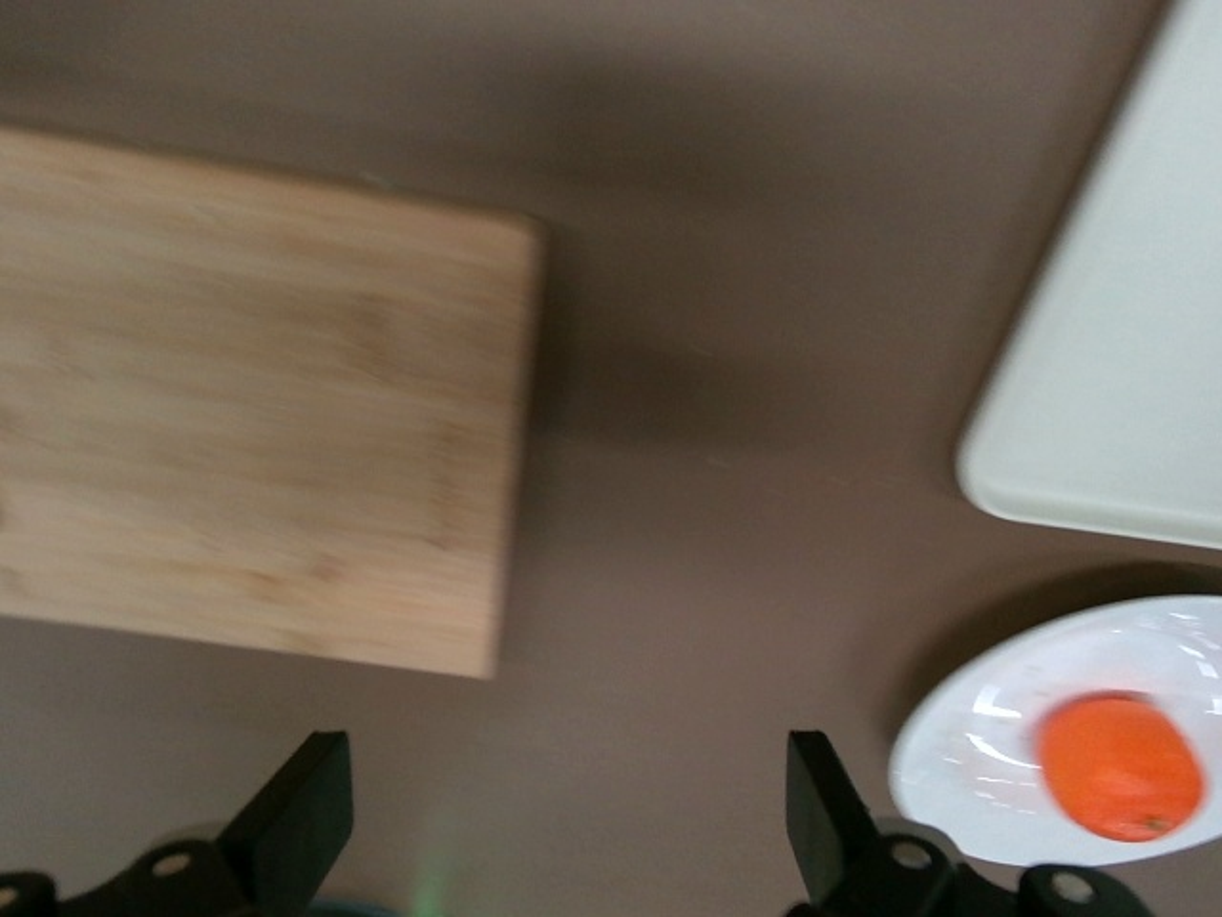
<question>open gripper how much for the orange?</question>
<answer>0.069 meters</answer>
<question>closer to camera: the white plate at x=965, y=768 or the board at x=264, y=373?</question>
<answer>the board</answer>
